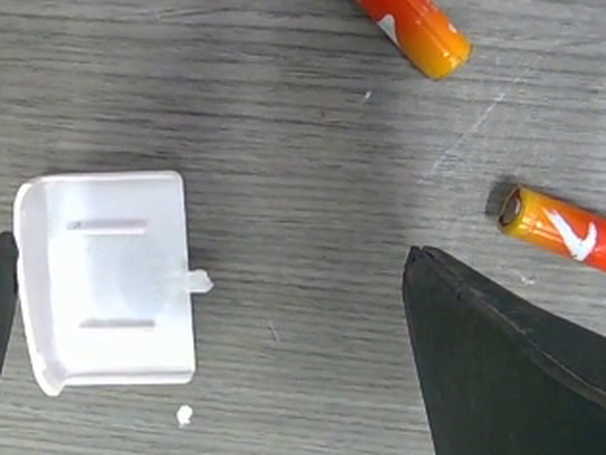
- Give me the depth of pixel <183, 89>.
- 15.2 cm
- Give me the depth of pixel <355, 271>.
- 16.6 cm
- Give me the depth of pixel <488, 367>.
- 10.9 cm
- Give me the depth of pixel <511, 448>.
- 10.2 cm
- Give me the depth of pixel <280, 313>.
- 16.8 cm
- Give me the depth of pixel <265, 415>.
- 17.6 cm
